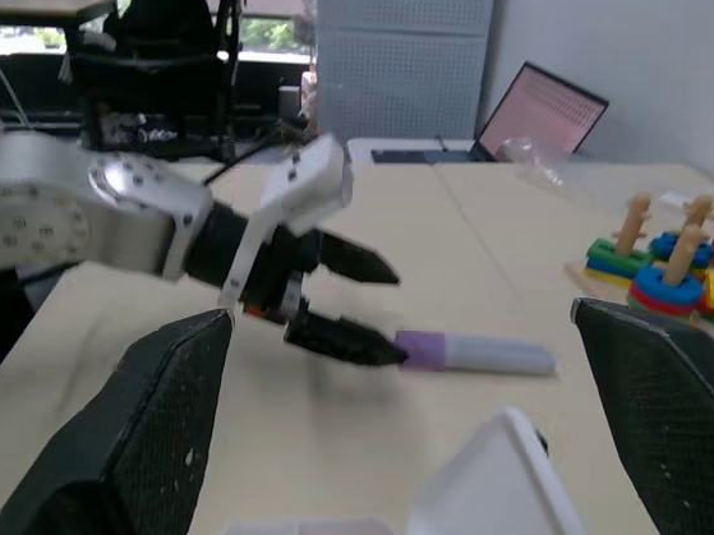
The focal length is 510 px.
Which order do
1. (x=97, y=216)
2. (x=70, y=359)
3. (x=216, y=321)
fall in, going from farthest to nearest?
1. (x=70, y=359)
2. (x=97, y=216)
3. (x=216, y=321)

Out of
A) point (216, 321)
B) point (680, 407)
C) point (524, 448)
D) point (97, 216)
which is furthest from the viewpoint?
point (97, 216)

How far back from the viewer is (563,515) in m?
0.169

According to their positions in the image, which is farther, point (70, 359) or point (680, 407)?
point (70, 359)

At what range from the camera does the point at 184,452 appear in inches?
2.96

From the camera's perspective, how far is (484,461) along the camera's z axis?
0.218 meters

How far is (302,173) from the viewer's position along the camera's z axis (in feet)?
0.894

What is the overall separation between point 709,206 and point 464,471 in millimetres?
363

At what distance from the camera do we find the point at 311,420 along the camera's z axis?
0.321 m

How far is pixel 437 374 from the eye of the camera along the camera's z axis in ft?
1.188

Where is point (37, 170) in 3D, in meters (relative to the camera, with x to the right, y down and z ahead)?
(-0.159, -0.048, 0.249)

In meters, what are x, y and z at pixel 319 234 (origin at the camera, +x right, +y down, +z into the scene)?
(-0.025, -0.022, 0.339)

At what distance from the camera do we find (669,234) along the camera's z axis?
1.576 feet

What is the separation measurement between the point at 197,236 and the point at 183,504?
0.760 feet

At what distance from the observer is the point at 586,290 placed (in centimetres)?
46.1

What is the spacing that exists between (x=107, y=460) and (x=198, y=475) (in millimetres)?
27

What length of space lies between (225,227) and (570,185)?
540 millimetres

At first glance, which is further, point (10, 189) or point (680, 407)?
point (10, 189)

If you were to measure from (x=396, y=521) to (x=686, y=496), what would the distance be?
0.730ft

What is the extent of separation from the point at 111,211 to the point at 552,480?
240 millimetres

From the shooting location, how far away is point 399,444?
0.309 meters

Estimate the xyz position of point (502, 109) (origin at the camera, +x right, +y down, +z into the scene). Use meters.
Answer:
(0.366, -0.397, 1.264)

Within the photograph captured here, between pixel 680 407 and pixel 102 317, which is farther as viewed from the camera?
pixel 102 317
